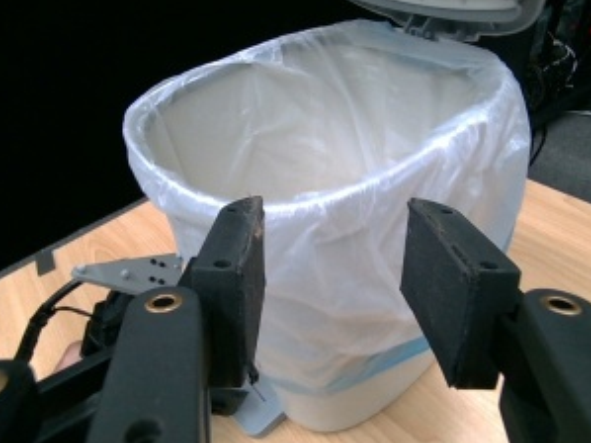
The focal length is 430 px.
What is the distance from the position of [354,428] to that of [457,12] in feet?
0.996

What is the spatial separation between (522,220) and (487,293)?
0.461 meters

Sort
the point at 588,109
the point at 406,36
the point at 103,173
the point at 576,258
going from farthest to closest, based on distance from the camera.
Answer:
the point at 588,109 → the point at 103,173 → the point at 576,258 → the point at 406,36

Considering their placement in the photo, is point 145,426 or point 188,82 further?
point 188,82

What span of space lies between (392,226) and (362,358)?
0.364ft

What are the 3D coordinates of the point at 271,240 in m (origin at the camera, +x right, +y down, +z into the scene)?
(-0.009, 0.008, 0.172)

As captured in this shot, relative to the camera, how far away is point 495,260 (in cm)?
7.7

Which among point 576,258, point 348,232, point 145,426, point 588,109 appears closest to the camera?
point 145,426

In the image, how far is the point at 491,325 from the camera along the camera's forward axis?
76 mm

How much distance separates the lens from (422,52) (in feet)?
0.878

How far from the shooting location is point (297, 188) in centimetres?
40.0

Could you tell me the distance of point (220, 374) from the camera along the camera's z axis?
0.080 meters

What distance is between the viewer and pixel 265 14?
1379 millimetres

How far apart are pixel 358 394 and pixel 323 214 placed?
182mm

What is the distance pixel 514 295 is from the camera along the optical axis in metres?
0.074

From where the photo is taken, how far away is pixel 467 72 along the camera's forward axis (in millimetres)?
248

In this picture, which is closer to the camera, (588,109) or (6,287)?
(6,287)

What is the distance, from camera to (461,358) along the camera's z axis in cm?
7.9

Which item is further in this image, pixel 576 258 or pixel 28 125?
pixel 28 125

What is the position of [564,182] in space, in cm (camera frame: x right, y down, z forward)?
(91.1, -13.1, 143.9)

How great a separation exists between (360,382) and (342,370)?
0.041 meters

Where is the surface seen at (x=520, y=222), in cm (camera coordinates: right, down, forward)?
(25.2, 0.1, 47.7)

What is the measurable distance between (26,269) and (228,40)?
3.429 feet
